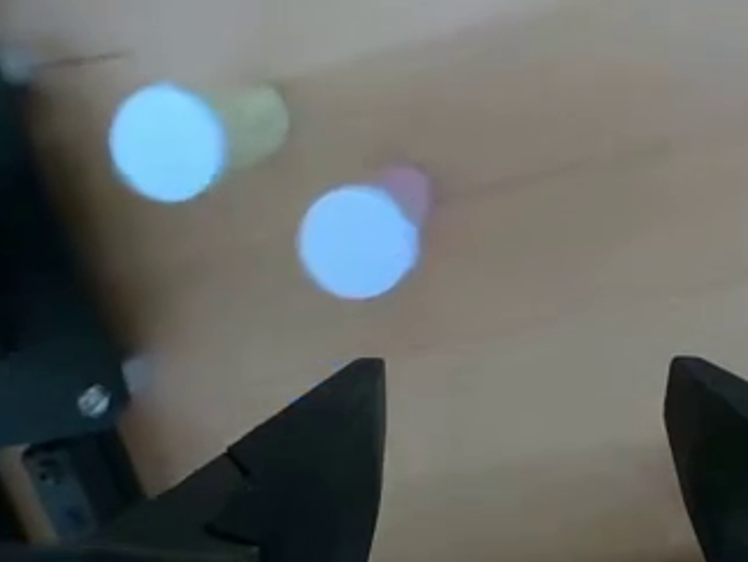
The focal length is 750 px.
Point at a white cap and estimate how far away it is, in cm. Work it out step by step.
Position in the image: (361, 235)
Opposite edges: (315, 202), (396, 282)
Size in pixels = sqrt((396 - 315)**2 + (282 - 202)**2) = 114 px
Real size ~ 2.7 cm
Depth = focal length * real size / size in pixels = 750 * 2.7 / 114 = 17.8 cm
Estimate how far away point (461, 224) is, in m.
0.238
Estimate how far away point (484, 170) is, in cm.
23.2
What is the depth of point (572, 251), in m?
0.236
